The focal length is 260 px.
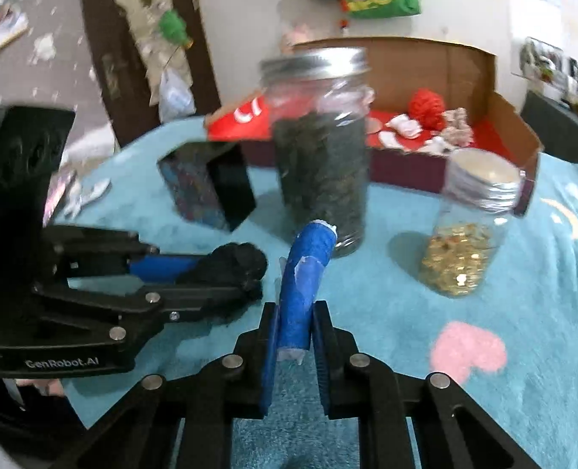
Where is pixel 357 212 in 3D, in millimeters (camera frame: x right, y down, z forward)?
(42, -14, 156)

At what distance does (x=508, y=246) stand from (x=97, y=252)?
27.9 cm

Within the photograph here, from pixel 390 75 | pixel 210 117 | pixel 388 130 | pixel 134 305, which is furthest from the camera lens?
pixel 390 75

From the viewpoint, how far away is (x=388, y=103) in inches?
15.46

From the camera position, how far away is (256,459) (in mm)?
84

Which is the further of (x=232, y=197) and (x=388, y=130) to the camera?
(x=388, y=130)

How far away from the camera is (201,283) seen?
12.9cm

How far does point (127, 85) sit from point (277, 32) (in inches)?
33.37

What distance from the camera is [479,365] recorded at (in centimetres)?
9.6

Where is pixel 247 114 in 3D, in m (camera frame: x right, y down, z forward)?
(-0.061, -0.176, 0.353)

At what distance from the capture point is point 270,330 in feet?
0.31

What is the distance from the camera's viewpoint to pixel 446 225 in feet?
0.38

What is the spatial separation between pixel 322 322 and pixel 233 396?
0.156ft

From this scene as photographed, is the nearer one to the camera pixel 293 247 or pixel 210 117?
pixel 293 247

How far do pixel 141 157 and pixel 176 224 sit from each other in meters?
0.32

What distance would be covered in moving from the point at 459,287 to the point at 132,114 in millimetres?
1501

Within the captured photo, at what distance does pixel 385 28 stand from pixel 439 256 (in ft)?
4.20

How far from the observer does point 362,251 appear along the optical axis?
0.569 ft

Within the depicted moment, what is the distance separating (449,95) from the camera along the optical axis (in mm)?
324

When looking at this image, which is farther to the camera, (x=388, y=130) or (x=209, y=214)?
(x=388, y=130)

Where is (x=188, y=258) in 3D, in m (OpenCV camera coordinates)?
(-0.058, 0.013, 0.144)

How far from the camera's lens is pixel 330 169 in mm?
133

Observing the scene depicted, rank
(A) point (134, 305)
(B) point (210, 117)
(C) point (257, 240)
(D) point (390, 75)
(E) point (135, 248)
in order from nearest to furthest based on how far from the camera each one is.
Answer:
(A) point (134, 305) → (E) point (135, 248) → (C) point (257, 240) → (B) point (210, 117) → (D) point (390, 75)
